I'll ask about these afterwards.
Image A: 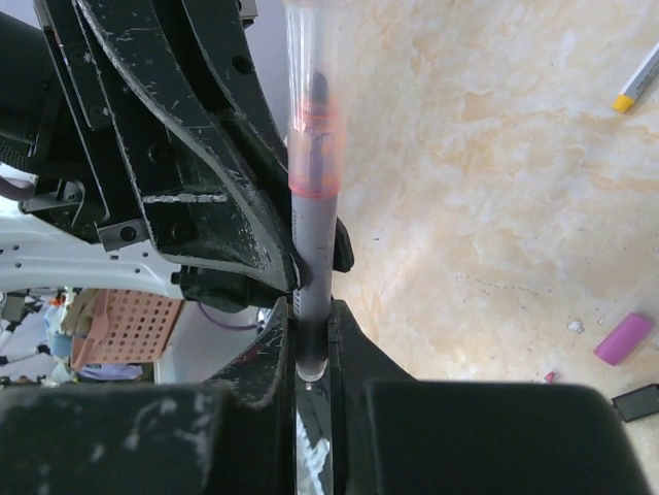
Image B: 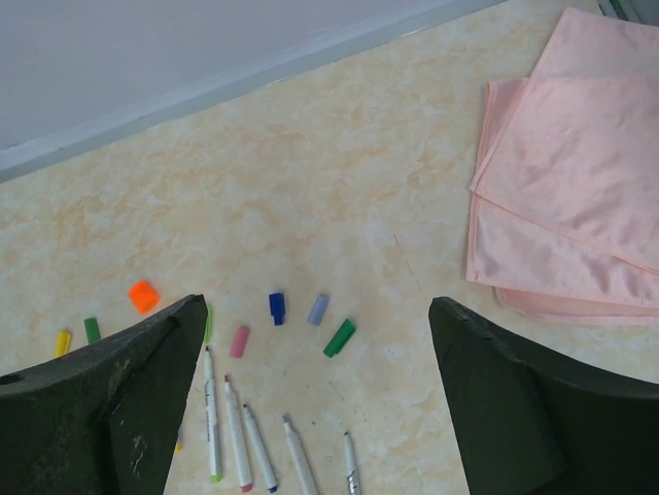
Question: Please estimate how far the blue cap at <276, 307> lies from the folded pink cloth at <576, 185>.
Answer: 322 millimeters

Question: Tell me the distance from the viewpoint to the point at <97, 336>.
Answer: 473 millimeters

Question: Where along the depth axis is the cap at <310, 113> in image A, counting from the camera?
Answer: 79 millimeters

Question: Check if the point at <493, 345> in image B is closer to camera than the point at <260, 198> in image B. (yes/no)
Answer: Yes

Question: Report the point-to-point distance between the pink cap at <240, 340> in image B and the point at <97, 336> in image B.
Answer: 184 millimeters

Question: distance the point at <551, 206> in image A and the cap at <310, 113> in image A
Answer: 253 millimeters

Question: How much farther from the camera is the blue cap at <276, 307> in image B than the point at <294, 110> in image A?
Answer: 344 millimeters

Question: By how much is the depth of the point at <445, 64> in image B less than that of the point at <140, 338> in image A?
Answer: 424 millimeters

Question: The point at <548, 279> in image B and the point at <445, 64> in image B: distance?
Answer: 262 millimeters

